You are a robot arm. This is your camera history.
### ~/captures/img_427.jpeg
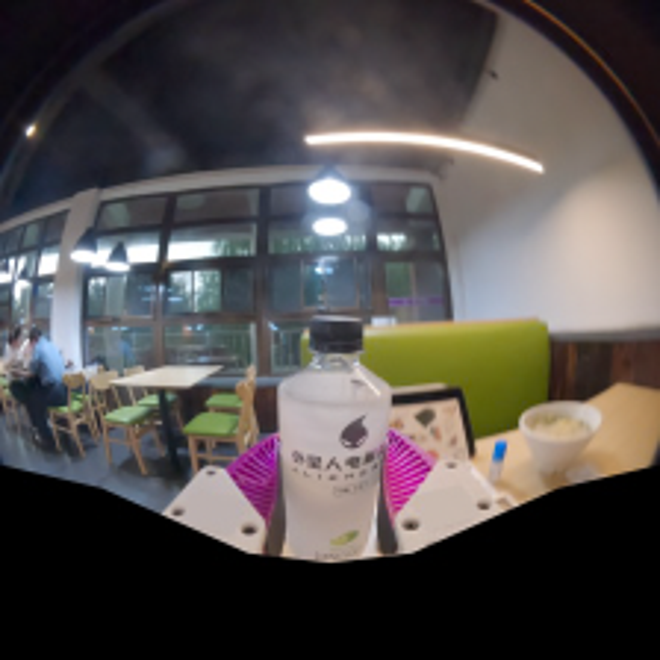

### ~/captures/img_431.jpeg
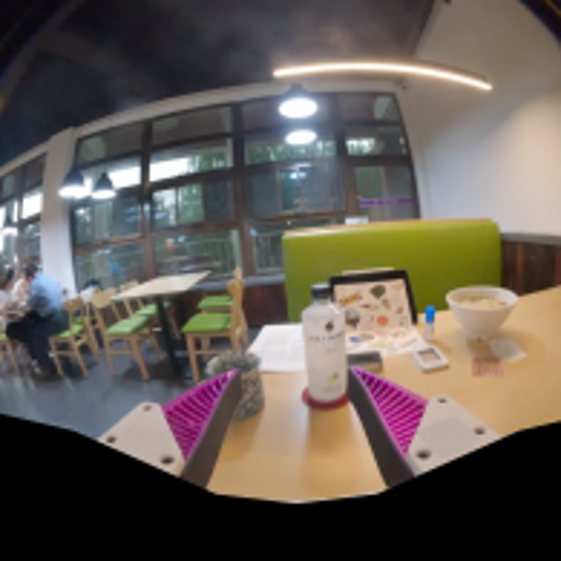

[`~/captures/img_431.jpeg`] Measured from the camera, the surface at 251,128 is 2.40 metres away.
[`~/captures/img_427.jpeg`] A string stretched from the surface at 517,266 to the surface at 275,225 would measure 2.22 metres.
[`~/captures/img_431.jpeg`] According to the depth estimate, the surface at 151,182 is 2.54 metres from the camera.
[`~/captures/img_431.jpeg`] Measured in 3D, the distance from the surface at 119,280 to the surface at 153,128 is 1.96 metres.
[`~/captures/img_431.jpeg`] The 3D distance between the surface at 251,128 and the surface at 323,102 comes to 0.86 metres.
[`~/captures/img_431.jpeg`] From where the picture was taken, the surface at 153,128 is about 2.39 metres away.
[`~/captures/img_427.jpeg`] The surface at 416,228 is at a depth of 2.48 metres.
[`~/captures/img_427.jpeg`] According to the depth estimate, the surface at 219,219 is 2.42 metres from the camera.
